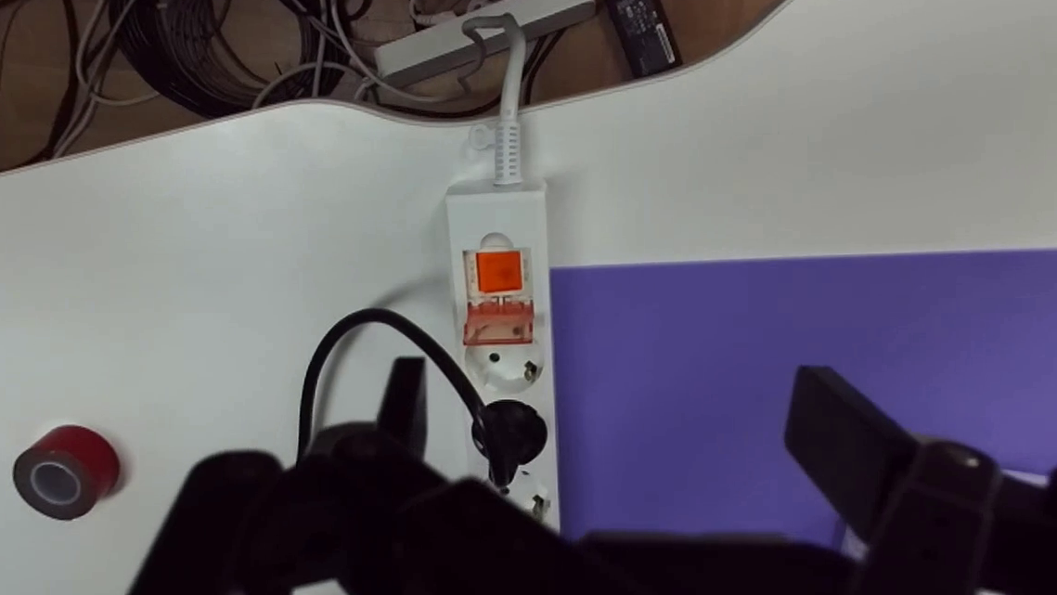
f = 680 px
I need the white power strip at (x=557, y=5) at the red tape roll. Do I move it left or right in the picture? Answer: left
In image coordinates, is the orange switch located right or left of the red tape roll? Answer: right
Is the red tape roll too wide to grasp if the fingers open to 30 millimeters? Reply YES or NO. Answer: YES
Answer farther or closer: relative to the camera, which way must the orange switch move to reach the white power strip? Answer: farther
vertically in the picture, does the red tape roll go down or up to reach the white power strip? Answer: up
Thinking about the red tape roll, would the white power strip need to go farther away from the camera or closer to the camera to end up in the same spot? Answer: closer
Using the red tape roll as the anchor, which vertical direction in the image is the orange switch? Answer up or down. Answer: up
